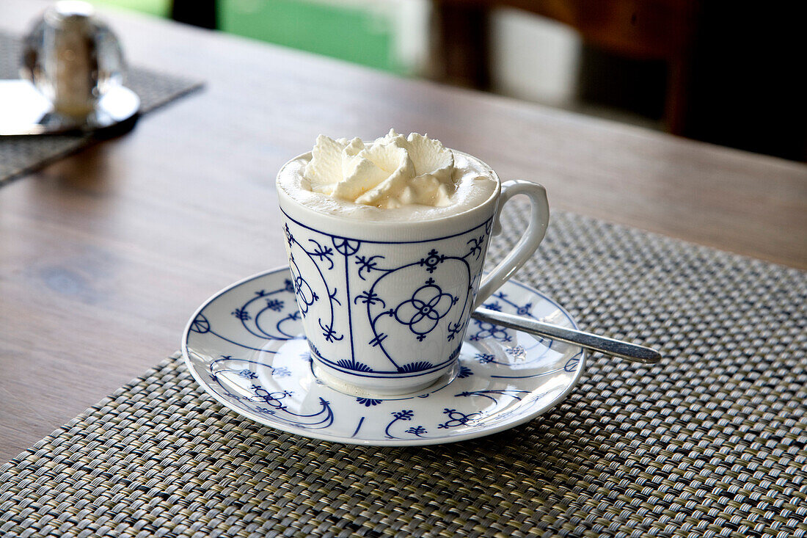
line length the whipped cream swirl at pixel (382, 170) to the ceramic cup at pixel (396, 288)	4.3 cm
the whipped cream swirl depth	45.8 cm
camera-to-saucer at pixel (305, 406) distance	46.3 cm
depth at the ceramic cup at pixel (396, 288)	45.1 cm
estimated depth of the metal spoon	49.1 cm
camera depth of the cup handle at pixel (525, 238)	50.1 cm
